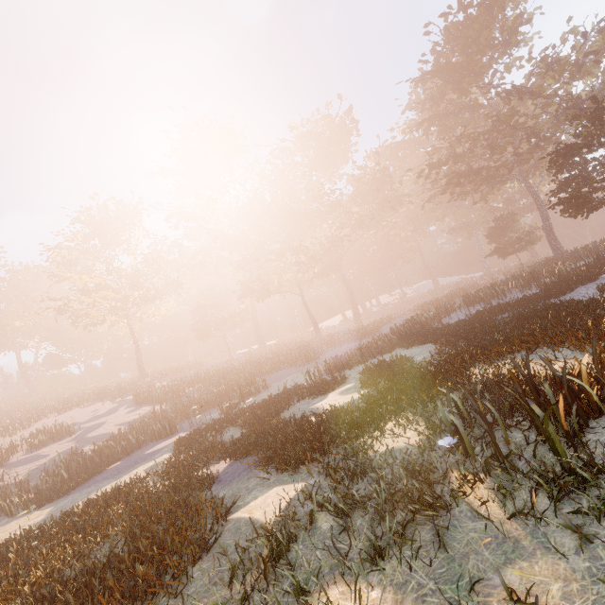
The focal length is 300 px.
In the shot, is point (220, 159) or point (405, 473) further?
point (220, 159)

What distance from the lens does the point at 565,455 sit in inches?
149

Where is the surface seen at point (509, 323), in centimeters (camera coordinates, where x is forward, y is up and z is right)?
(1302, -92, 889)

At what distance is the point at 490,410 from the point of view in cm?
577

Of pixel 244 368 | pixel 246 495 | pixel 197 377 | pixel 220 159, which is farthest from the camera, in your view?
pixel 220 159

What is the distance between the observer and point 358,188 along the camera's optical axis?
47062 mm

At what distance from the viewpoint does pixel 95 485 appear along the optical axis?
13898 mm

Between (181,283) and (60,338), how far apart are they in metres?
43.2

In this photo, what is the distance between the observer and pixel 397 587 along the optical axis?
3246 millimetres

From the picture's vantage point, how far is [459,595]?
9.55 ft

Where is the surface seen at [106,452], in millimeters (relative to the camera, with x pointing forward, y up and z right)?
(18203, -9016, -11804)

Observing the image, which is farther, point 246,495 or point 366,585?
point 246,495

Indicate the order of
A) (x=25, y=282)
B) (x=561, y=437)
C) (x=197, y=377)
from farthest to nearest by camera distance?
(x=25, y=282) > (x=197, y=377) > (x=561, y=437)

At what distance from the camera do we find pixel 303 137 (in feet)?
156

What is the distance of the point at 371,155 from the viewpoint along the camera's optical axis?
6519 cm

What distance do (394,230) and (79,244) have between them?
5100cm

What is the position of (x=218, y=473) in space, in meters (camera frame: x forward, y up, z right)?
(9.08, -5.12, -2.51)

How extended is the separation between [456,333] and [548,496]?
41.1 ft

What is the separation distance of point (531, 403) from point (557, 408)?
957 mm

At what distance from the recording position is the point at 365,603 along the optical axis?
3.21 meters

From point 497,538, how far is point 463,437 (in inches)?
65.0

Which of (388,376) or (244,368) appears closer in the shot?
(388,376)

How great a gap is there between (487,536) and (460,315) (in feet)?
70.4
